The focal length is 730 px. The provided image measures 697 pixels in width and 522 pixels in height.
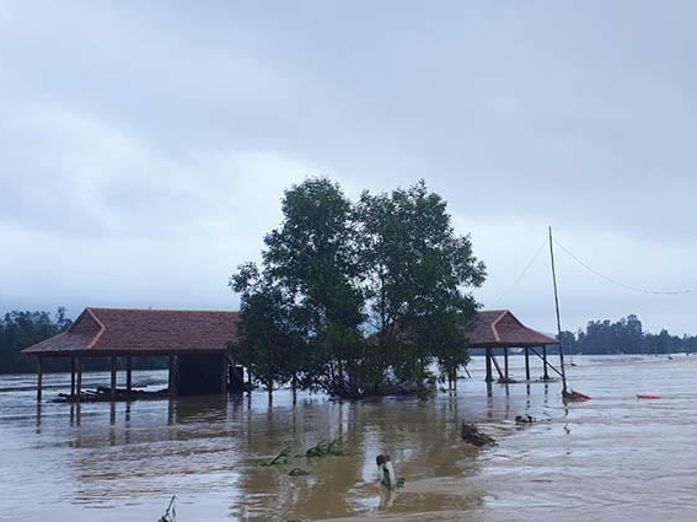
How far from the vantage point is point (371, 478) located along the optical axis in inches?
496

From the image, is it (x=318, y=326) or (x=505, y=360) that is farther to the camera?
(x=505, y=360)

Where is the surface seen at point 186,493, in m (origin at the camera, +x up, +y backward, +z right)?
(-3.76, -11.84, -2.63)

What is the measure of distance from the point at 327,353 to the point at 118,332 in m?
9.91

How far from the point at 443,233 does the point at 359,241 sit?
153 inches

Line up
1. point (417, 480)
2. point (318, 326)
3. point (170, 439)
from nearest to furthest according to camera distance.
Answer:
1. point (417, 480)
2. point (170, 439)
3. point (318, 326)

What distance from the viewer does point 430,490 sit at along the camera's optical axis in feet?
37.2

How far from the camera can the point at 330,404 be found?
3067 centimetres

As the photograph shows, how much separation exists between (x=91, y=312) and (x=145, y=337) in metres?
2.95

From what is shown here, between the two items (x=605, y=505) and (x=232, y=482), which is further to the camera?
(x=232, y=482)

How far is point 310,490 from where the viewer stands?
38.3 feet

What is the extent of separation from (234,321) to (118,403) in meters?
6.70

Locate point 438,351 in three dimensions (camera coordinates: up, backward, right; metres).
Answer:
(-3.84, -30.84, 3.78)

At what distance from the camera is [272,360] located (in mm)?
29851

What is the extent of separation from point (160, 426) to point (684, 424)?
15077 mm

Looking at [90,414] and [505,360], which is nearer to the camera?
[90,414]

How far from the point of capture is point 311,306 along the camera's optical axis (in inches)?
1202

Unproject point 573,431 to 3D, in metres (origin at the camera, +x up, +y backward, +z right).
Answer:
(-4.25, -18.20, 5.59)

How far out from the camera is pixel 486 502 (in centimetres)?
1030

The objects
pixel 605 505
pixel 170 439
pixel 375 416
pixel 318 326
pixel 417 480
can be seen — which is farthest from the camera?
pixel 318 326

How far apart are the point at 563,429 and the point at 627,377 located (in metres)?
35.1

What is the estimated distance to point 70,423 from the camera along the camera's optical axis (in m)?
24.6

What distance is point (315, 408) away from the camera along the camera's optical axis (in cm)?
2898
